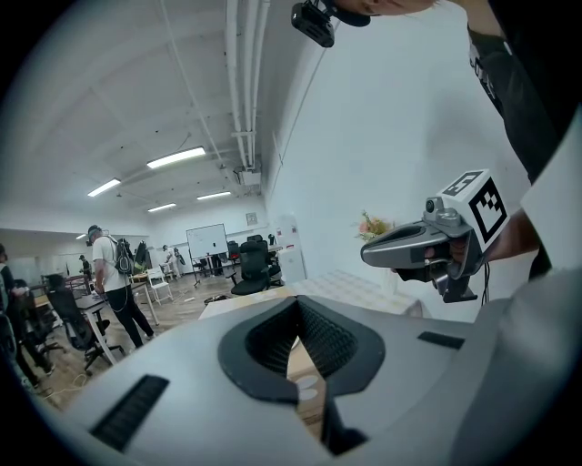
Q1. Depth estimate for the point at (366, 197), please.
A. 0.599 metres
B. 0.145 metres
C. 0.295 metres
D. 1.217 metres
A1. A.

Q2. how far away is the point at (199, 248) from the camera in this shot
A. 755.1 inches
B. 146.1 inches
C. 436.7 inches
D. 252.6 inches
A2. B.

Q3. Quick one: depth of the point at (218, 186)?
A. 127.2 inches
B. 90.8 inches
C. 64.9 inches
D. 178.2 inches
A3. D.

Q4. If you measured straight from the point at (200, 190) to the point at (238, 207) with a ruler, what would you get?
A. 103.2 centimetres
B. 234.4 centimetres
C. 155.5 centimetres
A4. C.

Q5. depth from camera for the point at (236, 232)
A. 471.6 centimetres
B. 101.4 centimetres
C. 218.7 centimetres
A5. A.

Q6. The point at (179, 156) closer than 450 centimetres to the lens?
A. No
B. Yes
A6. B.

